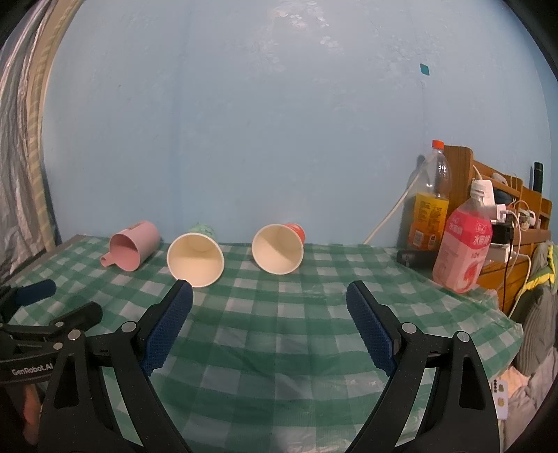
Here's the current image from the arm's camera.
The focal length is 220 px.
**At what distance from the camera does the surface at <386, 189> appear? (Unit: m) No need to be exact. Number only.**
0.43

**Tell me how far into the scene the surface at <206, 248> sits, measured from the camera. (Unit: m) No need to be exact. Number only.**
0.34

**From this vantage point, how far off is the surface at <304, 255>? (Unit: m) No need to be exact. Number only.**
0.42

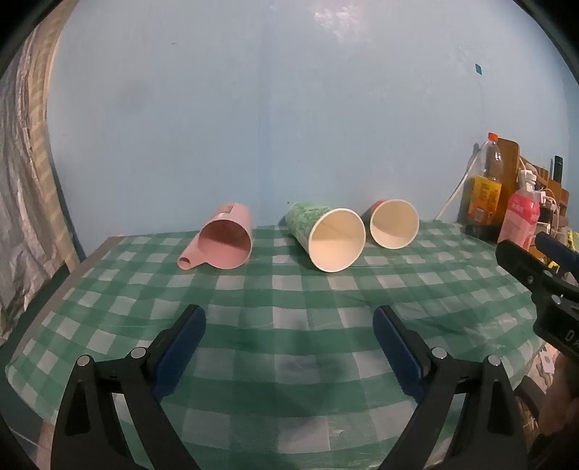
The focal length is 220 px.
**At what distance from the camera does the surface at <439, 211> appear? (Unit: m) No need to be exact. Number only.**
0.47

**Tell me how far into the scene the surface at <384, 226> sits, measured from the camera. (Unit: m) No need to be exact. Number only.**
0.41

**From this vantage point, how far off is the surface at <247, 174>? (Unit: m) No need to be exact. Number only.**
0.38

